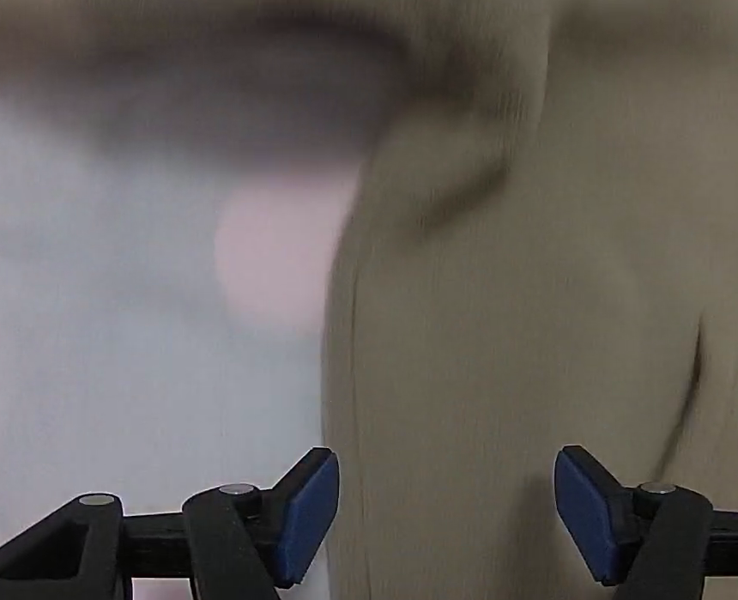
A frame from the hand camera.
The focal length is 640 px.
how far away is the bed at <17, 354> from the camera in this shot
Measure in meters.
0.197 meters

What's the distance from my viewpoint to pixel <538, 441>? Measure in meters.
0.185 meters

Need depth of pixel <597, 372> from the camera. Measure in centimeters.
19.0 centimeters

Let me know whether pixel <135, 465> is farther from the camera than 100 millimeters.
Yes

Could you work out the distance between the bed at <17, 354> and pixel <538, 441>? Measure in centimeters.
17.6 centimeters

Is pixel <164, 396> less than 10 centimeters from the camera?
No

